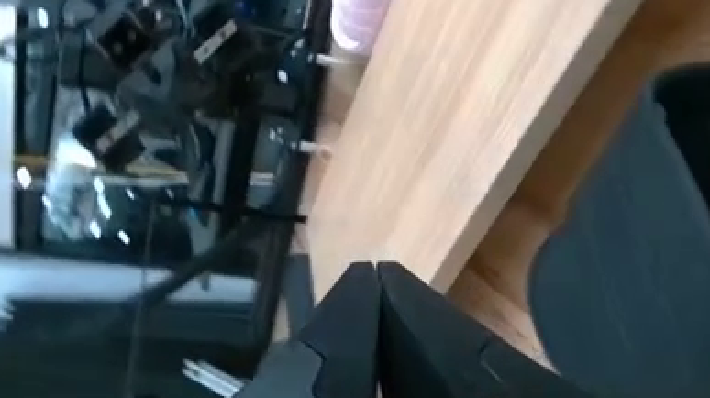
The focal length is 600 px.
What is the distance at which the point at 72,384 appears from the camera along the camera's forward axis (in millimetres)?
744

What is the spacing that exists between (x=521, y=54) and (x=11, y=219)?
3.48m

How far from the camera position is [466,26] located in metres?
0.30

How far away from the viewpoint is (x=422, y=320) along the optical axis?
0.08 m

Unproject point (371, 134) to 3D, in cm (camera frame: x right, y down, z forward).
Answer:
(1.1, -4.4, 40.5)

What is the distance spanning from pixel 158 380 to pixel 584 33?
72.5cm

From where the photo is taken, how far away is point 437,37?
0.33 metres

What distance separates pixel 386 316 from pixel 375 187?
0.979 ft

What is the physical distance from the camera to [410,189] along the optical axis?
336 millimetres

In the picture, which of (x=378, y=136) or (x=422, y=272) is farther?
(x=378, y=136)

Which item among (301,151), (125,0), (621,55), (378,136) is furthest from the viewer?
(301,151)

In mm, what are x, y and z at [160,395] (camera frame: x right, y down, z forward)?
(-261, 263, 787)

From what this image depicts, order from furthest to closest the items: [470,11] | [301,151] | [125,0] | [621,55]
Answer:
1. [301,151]
2. [125,0]
3. [470,11]
4. [621,55]

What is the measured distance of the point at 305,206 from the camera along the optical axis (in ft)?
2.35

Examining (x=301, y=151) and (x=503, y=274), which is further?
(x=301, y=151)

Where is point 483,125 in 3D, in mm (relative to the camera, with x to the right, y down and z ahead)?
(58, -33, 272)

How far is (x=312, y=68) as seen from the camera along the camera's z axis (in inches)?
28.33

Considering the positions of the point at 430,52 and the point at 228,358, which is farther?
the point at 228,358

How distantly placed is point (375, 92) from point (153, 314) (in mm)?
530

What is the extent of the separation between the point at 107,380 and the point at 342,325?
2.564 ft

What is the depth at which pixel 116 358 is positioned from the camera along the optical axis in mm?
753

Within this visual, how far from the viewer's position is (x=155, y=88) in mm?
577

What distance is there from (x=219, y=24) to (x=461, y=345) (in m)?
0.58
